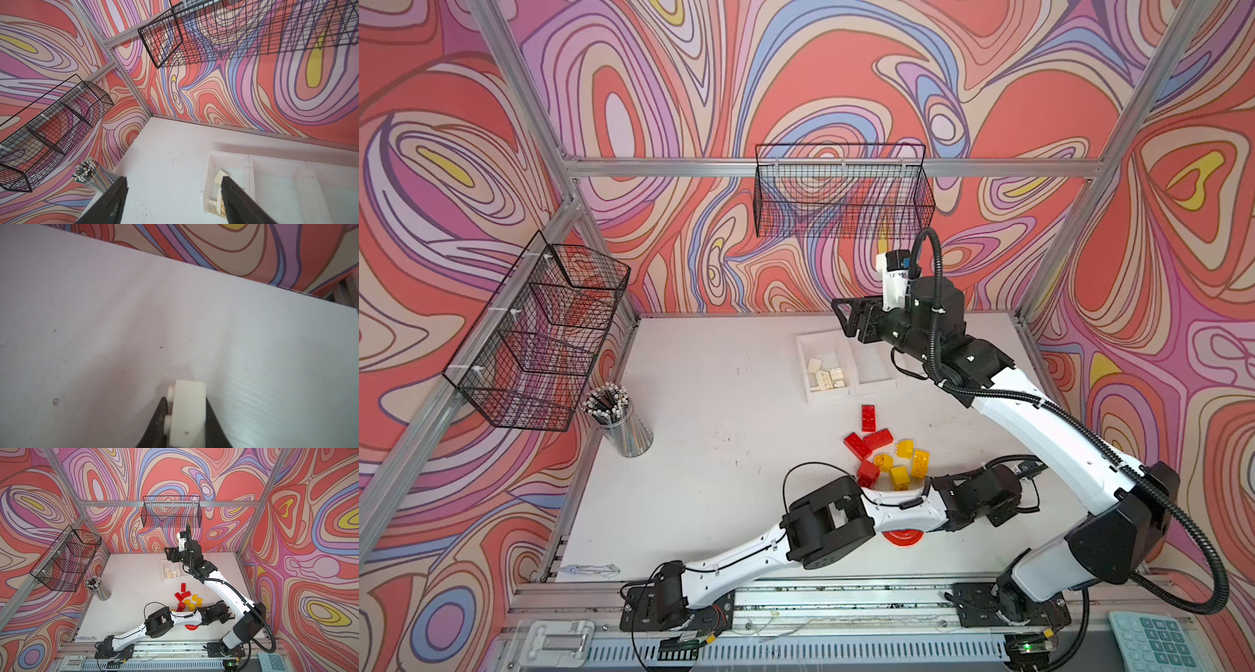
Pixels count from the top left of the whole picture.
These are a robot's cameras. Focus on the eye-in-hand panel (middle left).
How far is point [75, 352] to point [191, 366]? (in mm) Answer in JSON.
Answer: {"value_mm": 113}
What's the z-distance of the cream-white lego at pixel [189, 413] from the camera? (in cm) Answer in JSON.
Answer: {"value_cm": 7.2}
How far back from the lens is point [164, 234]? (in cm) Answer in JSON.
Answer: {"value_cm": 24.5}
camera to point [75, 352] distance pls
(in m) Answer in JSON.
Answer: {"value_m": 0.123}
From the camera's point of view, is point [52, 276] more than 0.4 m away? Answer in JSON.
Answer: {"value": false}
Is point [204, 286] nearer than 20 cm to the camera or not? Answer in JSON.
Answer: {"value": true}
